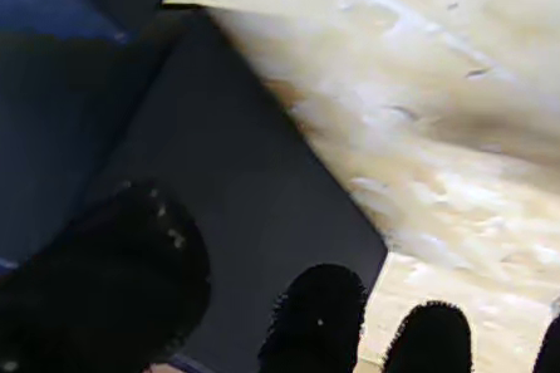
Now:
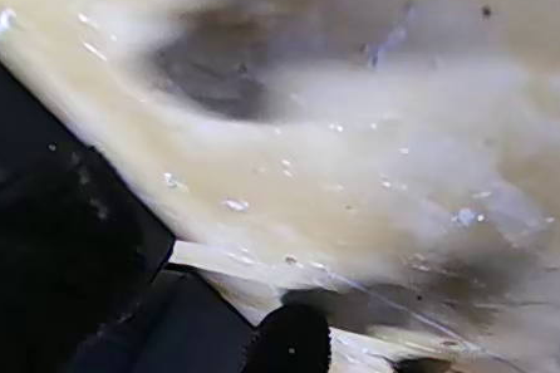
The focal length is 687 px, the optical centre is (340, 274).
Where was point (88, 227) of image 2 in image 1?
on the gripper
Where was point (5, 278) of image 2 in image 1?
on the gripper
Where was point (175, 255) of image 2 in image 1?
out of view
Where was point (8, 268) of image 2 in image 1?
on the gripper
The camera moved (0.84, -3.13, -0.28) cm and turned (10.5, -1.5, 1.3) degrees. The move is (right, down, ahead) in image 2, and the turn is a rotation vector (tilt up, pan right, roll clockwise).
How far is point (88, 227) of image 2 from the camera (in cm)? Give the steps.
Same point in image 1: it moves with the camera, so can't triangulate
Depth ≈ 8.4 cm
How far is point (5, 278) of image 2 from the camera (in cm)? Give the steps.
Same point in image 1: it moves with the camera, so can't triangulate
Depth ≈ 7.4 cm
